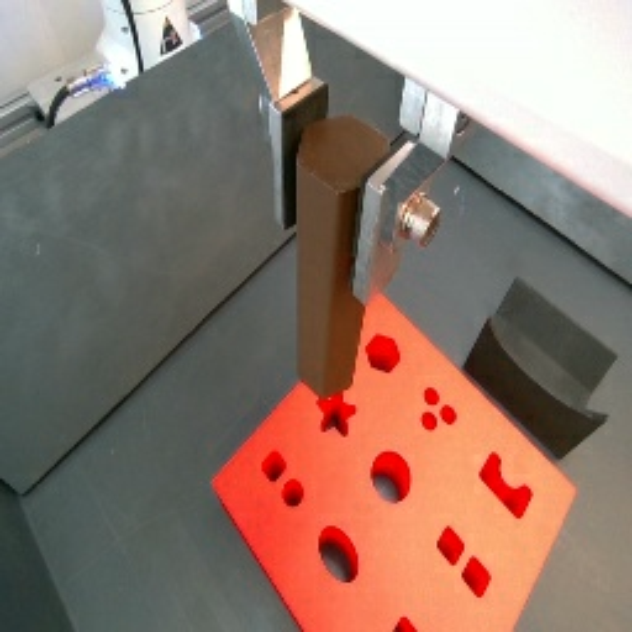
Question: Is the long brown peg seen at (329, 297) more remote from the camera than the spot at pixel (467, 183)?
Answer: no

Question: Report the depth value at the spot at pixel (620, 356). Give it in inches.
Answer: Depth: 17.8 inches.

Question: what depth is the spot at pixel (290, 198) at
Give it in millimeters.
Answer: Around 149 millimeters.

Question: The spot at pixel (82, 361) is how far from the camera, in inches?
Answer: 15.5 inches or so.

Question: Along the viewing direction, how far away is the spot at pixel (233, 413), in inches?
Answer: Estimated at 16.4 inches.

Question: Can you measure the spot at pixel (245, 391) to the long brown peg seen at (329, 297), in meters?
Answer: Somewhere around 0.297 meters.

